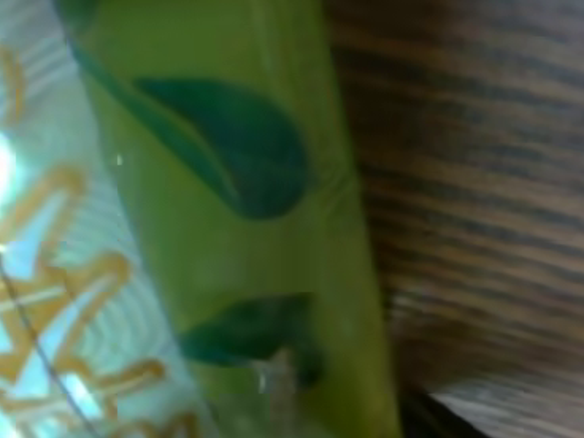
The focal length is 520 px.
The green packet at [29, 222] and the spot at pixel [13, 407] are 2.2 centimeters apart.
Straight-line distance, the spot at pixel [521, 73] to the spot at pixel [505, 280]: 3.4 centimeters.
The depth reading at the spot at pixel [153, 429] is 6.0 centimeters.
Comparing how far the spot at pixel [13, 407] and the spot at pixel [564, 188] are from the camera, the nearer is the spot at pixel [13, 407].
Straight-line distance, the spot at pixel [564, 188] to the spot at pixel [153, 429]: 6.9 centimeters.
